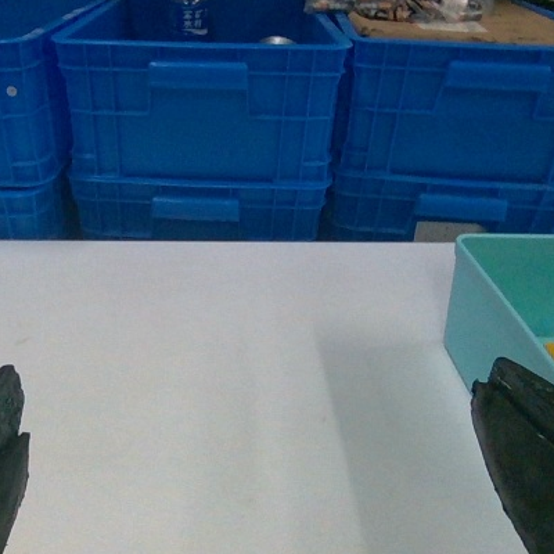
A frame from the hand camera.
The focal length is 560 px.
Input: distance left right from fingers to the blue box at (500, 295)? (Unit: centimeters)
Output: 18.8 cm to the right
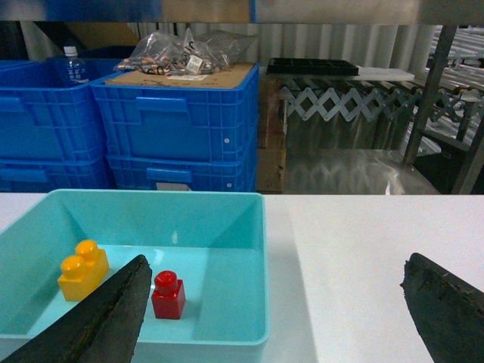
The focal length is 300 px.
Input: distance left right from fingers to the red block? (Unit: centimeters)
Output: 10.2 cm to the left
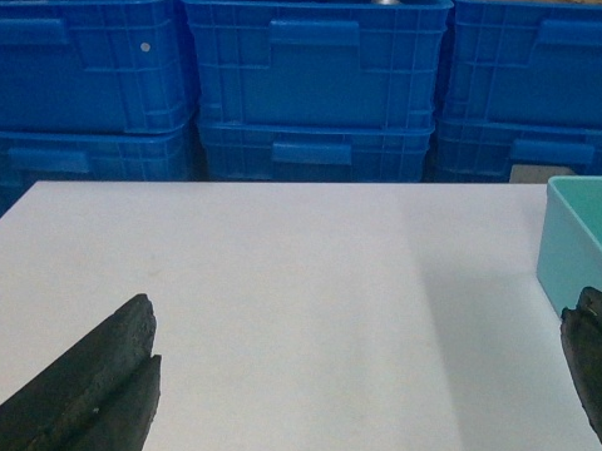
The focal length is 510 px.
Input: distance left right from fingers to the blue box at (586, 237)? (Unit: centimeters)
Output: 18.8 cm to the right
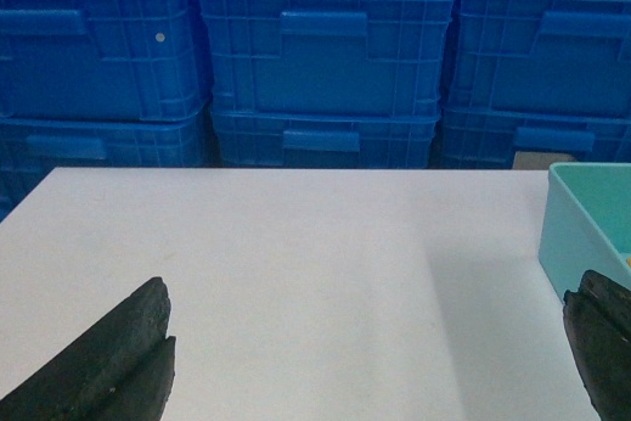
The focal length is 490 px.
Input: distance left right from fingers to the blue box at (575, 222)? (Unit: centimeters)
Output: 18.9 cm to the right
